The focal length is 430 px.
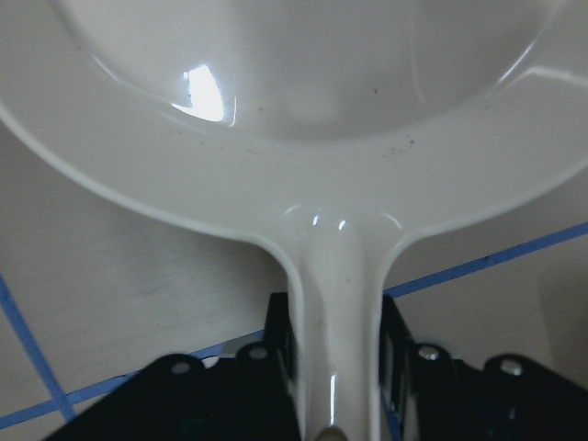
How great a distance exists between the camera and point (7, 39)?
13.2 centimetres

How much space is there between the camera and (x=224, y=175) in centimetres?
16.2

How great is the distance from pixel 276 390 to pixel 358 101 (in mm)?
128

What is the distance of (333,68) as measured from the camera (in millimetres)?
179

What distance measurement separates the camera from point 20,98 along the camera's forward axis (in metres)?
0.13

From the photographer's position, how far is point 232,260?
0.32 m

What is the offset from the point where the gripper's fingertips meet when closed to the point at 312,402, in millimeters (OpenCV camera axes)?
(-8, 20, -22)

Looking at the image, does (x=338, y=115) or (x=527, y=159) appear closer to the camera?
(x=527, y=159)

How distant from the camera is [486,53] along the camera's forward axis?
177 mm

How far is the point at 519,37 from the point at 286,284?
220mm

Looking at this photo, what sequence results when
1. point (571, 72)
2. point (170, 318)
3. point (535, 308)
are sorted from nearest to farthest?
point (571, 72) < point (170, 318) < point (535, 308)

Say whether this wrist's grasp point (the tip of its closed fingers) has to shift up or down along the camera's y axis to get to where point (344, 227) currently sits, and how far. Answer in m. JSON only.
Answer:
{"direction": "up", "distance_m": 0.036}

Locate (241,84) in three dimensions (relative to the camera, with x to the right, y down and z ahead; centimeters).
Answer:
(-2.5, -5.6, 17.8)

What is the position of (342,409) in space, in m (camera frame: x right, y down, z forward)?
(0.013, 0.061, 0.137)

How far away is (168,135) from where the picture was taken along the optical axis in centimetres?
16.7

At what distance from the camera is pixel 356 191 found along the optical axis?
0.16 m

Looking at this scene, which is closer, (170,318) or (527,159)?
(527,159)

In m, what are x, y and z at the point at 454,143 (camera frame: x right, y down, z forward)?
(0.060, -0.030, 0.170)

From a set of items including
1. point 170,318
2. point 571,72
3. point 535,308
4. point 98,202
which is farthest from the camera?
point 535,308

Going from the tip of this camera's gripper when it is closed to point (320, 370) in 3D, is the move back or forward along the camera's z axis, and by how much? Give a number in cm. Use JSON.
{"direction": "back", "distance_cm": 2.3}

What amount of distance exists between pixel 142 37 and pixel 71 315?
22.9cm

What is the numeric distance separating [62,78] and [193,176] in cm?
5.5

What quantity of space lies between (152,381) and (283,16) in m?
0.14

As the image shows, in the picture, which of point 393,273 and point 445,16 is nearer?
point 445,16

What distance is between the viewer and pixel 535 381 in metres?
0.10

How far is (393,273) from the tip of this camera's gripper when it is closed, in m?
0.19

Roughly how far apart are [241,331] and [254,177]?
0.20m
